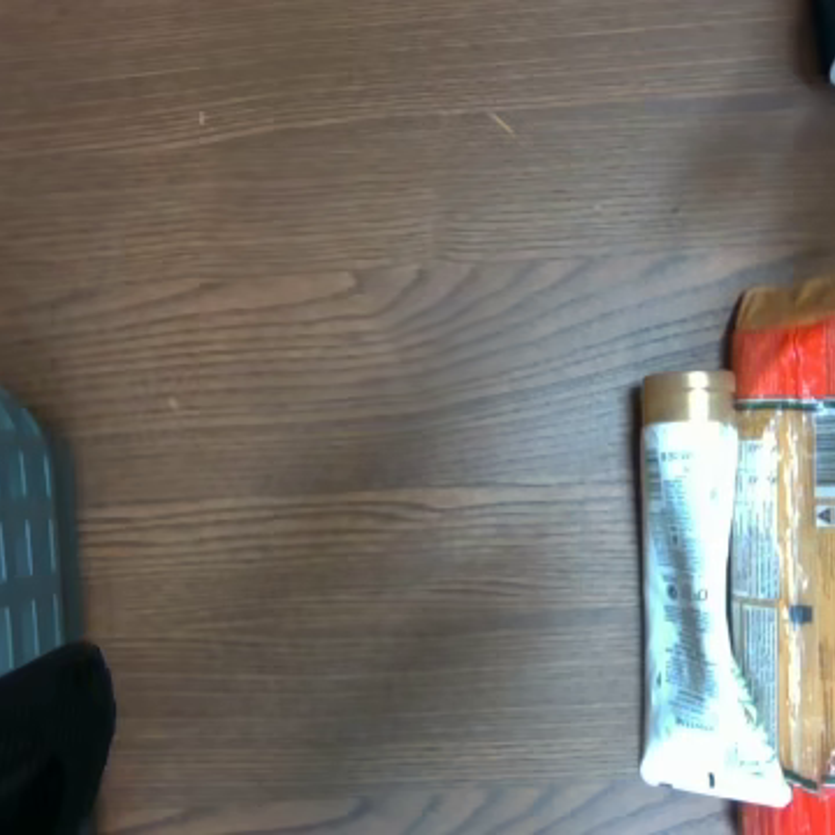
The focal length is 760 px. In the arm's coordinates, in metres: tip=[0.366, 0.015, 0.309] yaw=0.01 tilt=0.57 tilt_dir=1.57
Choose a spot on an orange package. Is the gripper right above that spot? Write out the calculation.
Orange package: at (817, 344)
Where the gripper would land: (492, 547)
Gap right in the picture ≈ 0.158 m
Gap up in the picture ≈ 0.103 m
Picture right, in the arm's axes = (cos(yaw), sin(yaw)) = (cos(0.01), sin(0.01)) = (1.000, 0.010)
Picture up, in the arm's axes = (-sin(yaw), cos(yaw)) = (-0.010, 1.000)
Move = gap right × picture right + gap up × picture up = 0.158 × (1.000, 0.010) + 0.103 × (-0.010, 1.000) = (0.157, 0.105) m
Goal = tip + move = (0.366, 0.015) + (0.157, 0.105) = (0.523, 0.120) m
Length of the move = √(0.157² + 0.105²) = 0.189 m
Lined up (within 0.02 m)? 0.189 ≥ 0.02, so no
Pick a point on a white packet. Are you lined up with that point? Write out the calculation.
White packet: at (710, 754)
Where the gripper would land: (492, 547)
Gap right in the picture ≈ 0.106 m
Gap up in the picture ≈ -0.095 m
Picture right, in the arm's axes = (cos(yaw), sin(yaw)) = (cos(0.01), sin(0.01)) = (1.000, 0.010)
Picture up, in the arm's axes = (-sin(yaw), cos(yaw)) = (-0.010, 1.000)
Move = gap right × picture right + gap up × picture up = 0.106 × (1.000, 0.010) + (-0.095) × (-0.010, 1.000) = (0.107, -0.094) m
Goal = tip + move = (0.366, 0.015) + (0.107, -0.094) = (0.473, -0.079) m
Length of the move = √(0.107² + (-0.094)²) = 0.142 m
Lined up (within 0.02 m)? 0.142 ≥ 0.02, so no
